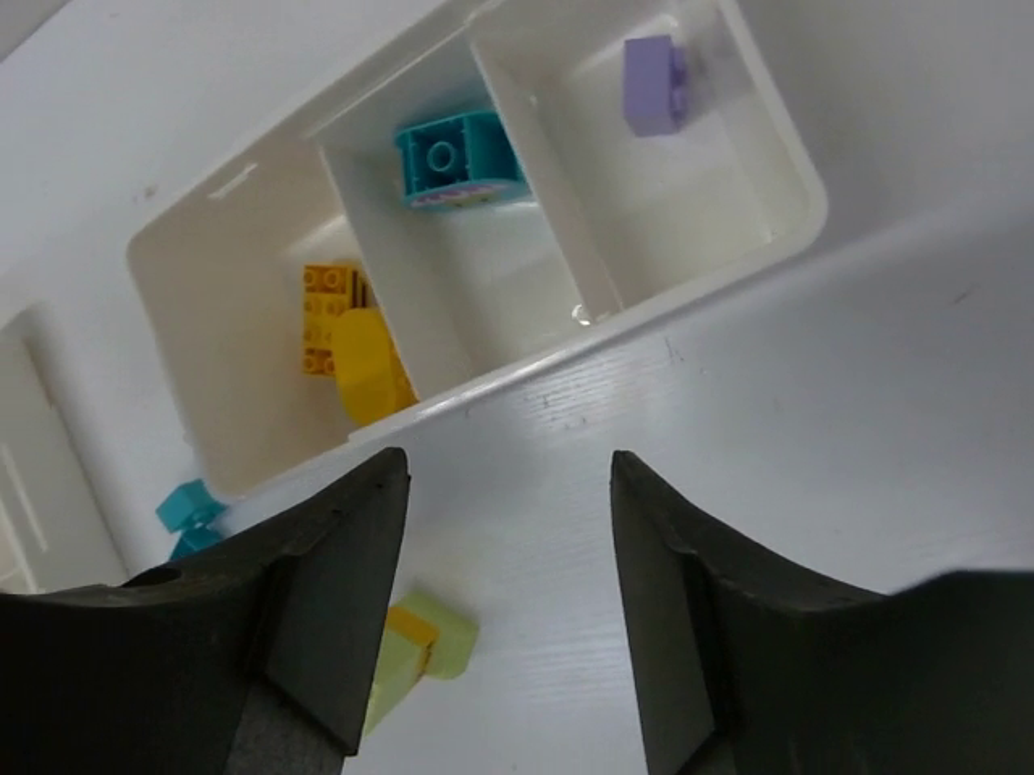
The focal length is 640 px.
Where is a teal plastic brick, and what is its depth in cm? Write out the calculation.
Position in the image: (188, 507)
Edge pixels: (172, 491), (201, 524)
Span in pixels = sqrt((201 - 172)^2 + (524 - 491)^2) = 44 px
Actual span: about 2.7 cm
Distance = focal length * actual span / span in pixels = 640 * 2.7 / 44 = 39.3 cm
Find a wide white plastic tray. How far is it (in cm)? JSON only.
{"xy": [634, 226], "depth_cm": 30.3}
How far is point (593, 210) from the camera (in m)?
0.309
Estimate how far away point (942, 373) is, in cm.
26.7
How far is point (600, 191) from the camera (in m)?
0.307
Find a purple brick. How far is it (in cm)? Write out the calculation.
Position in the image: (655, 97)
Edge pixels: (655, 36), (655, 134)
Span in pixels = 134 - 36 = 98 px
Actual span: about 4.0 cm
Distance = focal length * actual span / span in pixels = 640 * 4.0 / 98 = 26.1 cm
